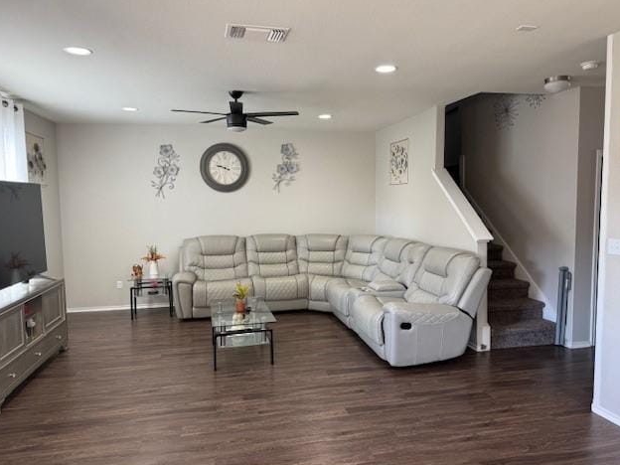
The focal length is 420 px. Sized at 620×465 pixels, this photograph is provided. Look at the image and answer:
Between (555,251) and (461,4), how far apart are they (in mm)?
3066

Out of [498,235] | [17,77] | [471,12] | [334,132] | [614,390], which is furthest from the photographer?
[334,132]

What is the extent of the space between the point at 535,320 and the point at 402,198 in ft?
7.06

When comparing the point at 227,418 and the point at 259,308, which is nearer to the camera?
the point at 227,418

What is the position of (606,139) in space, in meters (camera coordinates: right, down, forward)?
(1.95, -0.61, 2.76)

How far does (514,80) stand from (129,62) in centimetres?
316

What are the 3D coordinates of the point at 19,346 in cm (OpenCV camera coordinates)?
(-225, 88, 327)

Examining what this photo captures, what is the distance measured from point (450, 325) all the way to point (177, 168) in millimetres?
4169

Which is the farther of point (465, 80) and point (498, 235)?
point (498, 235)

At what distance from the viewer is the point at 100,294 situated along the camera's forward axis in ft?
18.9

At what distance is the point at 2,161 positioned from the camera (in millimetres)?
3974

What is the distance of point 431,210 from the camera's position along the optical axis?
4.84 m

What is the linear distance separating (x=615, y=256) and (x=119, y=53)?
3.58 metres

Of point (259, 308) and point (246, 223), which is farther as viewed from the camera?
point (246, 223)

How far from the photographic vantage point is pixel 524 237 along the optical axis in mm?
4789

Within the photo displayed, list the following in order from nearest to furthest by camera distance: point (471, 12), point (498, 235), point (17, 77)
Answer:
point (471, 12) → point (17, 77) → point (498, 235)

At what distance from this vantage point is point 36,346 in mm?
3563

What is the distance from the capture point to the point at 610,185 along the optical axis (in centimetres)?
272

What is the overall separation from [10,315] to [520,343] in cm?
448

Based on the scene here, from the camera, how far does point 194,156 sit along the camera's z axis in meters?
5.94

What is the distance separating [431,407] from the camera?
296cm

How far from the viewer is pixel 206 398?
10.3 ft

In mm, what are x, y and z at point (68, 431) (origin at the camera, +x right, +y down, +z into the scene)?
(-1557, 1282, 2714)
